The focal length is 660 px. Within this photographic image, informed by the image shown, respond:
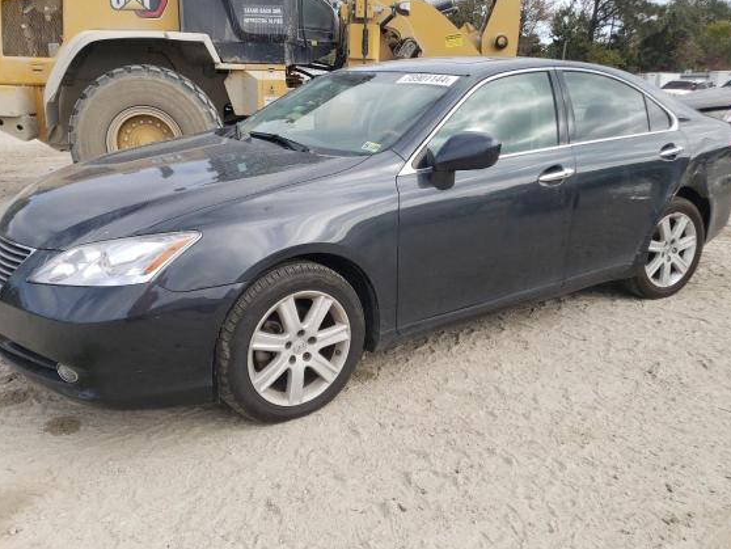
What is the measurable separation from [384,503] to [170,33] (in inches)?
234

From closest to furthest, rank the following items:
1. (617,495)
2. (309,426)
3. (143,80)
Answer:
(617,495), (309,426), (143,80)

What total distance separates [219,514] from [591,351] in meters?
2.26

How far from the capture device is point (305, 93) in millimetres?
4138

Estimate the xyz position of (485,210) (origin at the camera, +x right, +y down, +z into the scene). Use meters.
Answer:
(0.59, -0.32, 3.28)

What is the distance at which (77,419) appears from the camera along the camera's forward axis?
294 cm

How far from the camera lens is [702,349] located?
372 cm

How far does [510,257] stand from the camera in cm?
346

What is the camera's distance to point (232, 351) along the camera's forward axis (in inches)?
105

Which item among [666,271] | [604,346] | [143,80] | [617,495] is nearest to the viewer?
[617,495]

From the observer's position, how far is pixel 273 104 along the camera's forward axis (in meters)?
4.29

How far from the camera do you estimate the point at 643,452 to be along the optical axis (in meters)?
2.73

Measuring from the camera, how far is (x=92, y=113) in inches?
259

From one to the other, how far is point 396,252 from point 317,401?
0.77m

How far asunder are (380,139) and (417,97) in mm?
374

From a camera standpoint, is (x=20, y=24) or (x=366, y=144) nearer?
(x=366, y=144)

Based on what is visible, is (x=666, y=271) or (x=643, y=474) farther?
(x=666, y=271)

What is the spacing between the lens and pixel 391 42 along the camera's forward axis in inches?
361

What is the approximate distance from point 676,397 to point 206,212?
7.73 ft

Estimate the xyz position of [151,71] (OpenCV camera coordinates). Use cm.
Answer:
(-217, -205, 677)

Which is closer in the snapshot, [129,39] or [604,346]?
[604,346]

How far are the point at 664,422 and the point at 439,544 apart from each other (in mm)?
1348

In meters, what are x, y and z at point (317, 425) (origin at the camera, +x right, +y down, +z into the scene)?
(-0.21, 0.67, 2.93)
